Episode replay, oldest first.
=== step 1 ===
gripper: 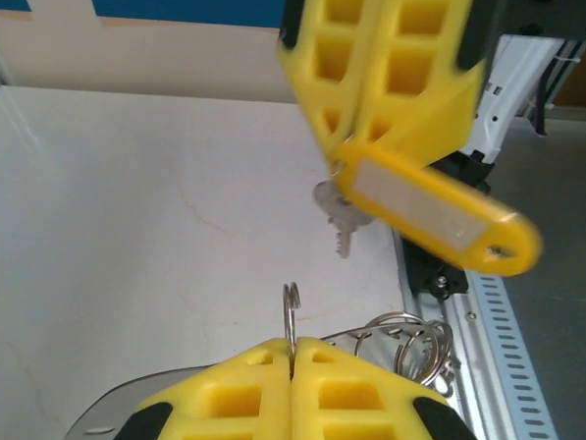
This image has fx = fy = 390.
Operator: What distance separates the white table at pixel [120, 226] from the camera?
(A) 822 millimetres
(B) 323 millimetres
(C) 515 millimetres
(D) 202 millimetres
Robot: C
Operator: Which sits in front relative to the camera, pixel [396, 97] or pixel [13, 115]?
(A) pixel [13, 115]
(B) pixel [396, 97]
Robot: B
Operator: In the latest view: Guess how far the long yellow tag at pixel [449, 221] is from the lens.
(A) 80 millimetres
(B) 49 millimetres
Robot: A
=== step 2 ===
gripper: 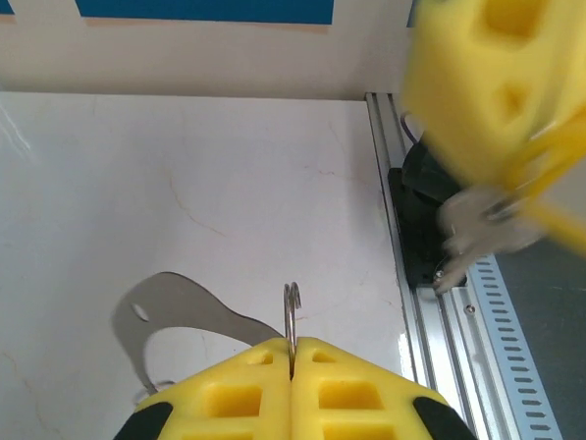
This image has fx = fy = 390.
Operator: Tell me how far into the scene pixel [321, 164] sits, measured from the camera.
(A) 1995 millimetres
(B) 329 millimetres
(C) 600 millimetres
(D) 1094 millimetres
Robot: C
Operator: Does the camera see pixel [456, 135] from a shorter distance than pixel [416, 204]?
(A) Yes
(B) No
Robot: A
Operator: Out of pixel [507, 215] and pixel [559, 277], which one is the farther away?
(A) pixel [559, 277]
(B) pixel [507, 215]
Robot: A
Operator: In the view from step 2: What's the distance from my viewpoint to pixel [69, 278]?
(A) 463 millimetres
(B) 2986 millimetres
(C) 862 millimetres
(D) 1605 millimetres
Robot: A
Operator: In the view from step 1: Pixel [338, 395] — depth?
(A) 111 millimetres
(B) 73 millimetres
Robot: B
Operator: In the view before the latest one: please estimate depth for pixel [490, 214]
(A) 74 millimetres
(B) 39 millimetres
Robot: A
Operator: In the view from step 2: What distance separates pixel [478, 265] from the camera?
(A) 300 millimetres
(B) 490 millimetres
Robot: B
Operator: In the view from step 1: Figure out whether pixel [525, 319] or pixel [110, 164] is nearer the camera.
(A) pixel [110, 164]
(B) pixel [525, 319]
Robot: B
